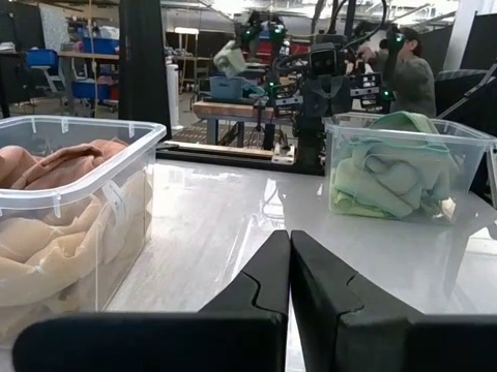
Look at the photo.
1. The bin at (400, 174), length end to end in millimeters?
247
